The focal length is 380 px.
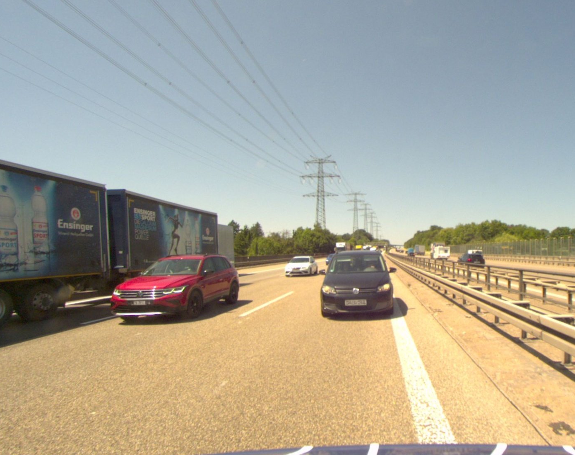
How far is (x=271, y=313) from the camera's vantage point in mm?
10977

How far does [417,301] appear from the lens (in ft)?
37.4

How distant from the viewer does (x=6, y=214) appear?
10671mm

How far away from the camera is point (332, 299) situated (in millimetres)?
8659

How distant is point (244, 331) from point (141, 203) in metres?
8.75

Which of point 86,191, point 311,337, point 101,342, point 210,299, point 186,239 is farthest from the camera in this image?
point 186,239

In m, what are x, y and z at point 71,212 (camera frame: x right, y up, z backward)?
(-5.81, 0.36, -12.52)

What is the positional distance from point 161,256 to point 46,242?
521 centimetres

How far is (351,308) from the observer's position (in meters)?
8.26

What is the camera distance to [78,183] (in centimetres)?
1290

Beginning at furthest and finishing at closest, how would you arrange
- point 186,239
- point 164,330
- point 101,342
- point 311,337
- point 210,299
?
point 186,239 > point 210,299 > point 164,330 > point 101,342 > point 311,337

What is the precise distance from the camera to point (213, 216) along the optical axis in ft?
71.0

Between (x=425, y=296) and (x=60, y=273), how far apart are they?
10.7 m

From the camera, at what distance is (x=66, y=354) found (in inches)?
307

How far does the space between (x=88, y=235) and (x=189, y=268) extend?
9.59 feet

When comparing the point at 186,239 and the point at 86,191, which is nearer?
the point at 86,191

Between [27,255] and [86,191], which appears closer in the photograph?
[27,255]

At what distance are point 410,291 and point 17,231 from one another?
12.1 meters

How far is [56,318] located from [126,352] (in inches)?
249

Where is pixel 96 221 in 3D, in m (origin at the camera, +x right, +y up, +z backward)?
(-5.58, 0.10, -13.41)

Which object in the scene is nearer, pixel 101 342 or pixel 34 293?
pixel 101 342

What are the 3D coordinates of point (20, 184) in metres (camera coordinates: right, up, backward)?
(-6.18, 0.97, -11.10)

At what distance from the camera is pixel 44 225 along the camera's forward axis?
38.1 feet
